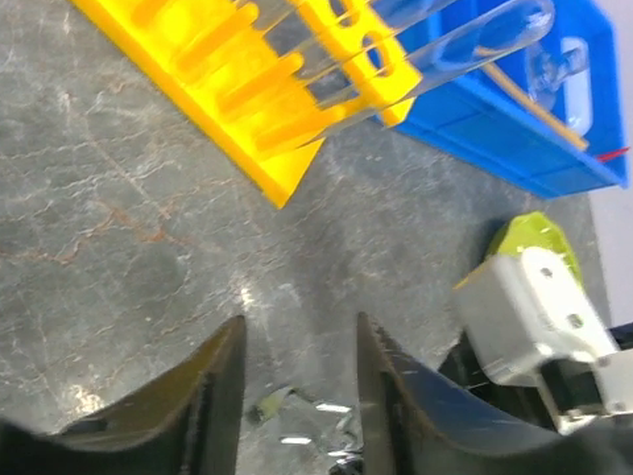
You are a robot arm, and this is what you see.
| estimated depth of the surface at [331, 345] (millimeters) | 353 |
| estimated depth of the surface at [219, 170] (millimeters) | 316 |
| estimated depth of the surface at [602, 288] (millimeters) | 688 |
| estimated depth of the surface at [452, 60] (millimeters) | 221 |
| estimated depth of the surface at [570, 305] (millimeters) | 179 |
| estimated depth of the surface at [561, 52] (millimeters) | 541 |
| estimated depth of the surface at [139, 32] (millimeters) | 280 |
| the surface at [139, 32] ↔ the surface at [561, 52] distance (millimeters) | 441 |
